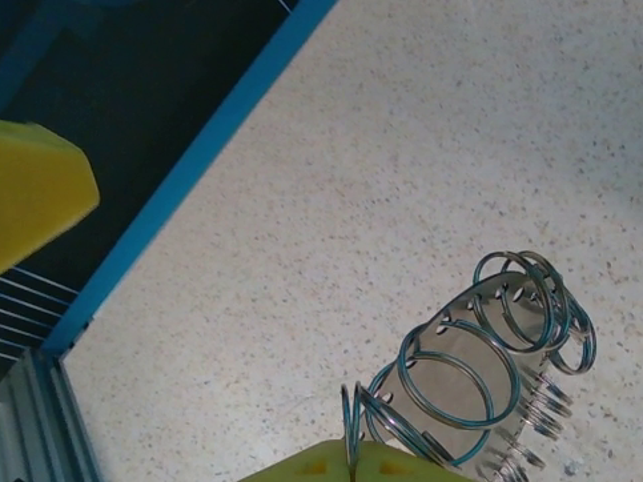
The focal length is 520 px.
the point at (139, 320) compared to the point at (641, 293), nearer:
the point at (641, 293)
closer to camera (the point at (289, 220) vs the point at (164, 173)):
the point at (289, 220)
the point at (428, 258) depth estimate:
361 millimetres
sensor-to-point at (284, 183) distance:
492 millimetres
